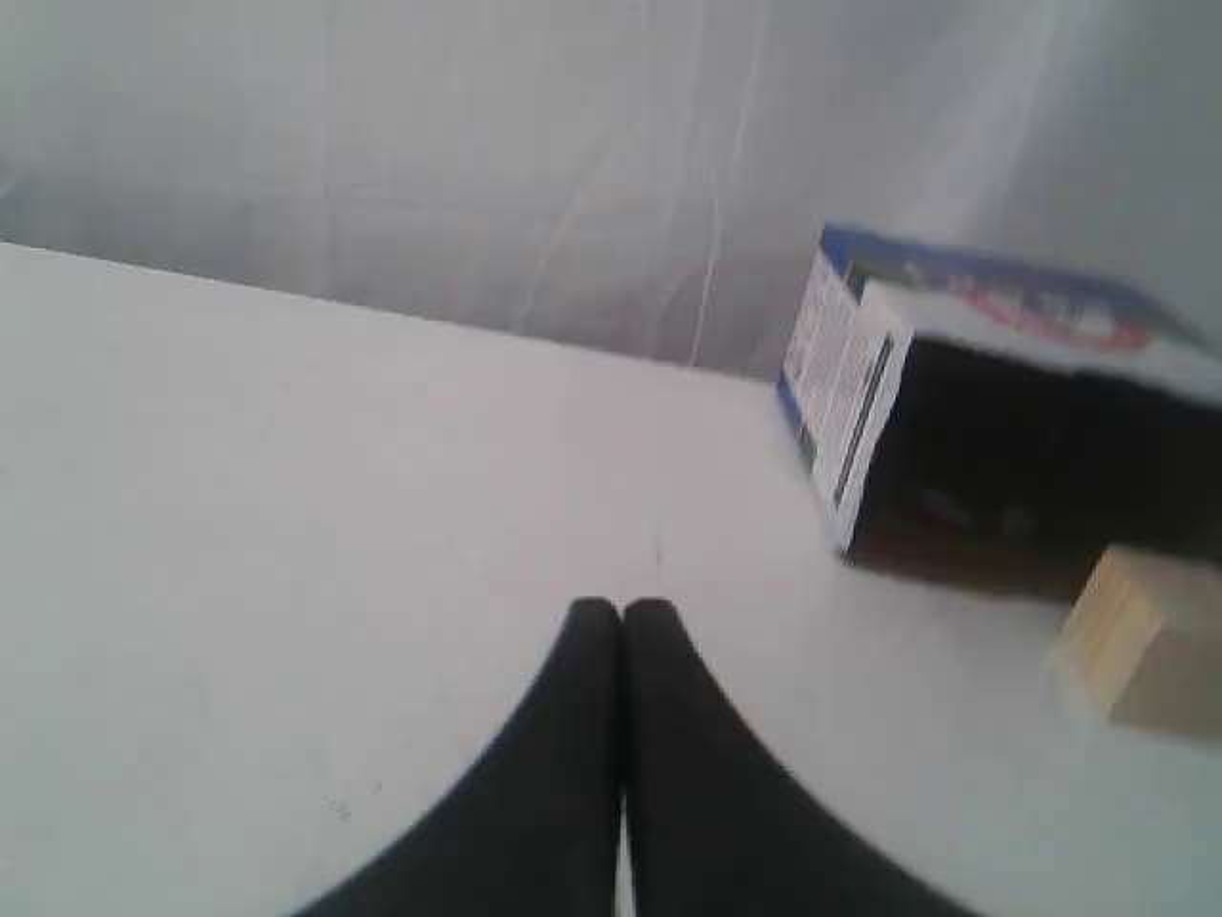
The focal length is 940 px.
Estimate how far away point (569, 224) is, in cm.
72.2
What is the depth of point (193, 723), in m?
0.330
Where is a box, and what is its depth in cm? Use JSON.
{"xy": [991, 411], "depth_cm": 48.9}
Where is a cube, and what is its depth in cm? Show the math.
Position in the image: (1146, 640)
Edges: (1134, 725), (1158, 557)
Span in pixels = √((1158 − 1134)² + (725 − 557)²) = 170 px
Physical span ≈ 8.2 cm
Distance = focal length × physical span ÷ span in pixels = 940 × 8.2 ÷ 170 = 45.3 cm
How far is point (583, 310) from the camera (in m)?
0.756
